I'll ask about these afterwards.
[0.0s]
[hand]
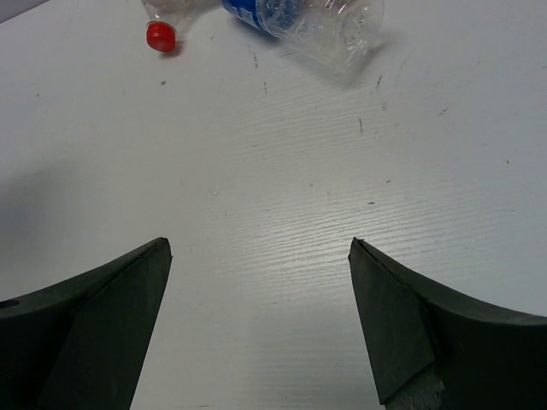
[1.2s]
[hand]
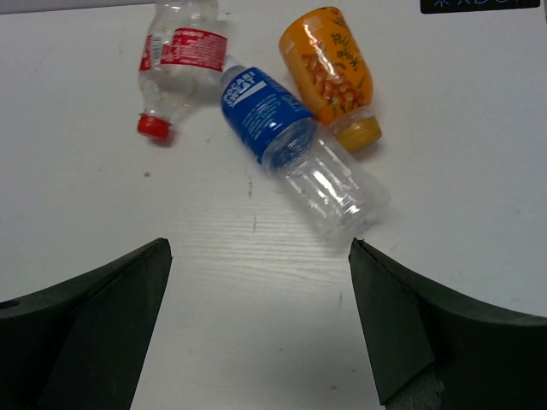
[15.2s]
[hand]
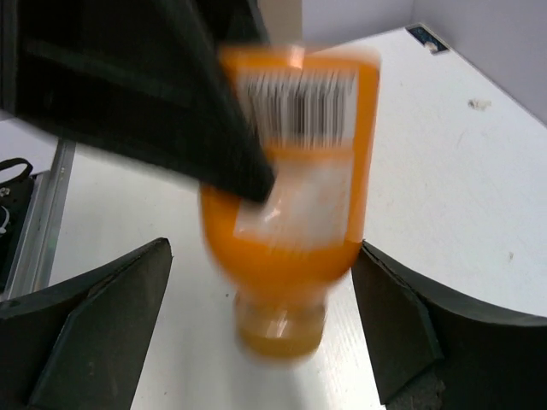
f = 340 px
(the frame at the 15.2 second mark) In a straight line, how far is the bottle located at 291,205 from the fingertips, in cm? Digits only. 4.8
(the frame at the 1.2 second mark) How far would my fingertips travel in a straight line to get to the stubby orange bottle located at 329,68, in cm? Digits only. 18.8
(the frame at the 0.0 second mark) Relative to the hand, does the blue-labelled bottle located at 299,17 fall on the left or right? right
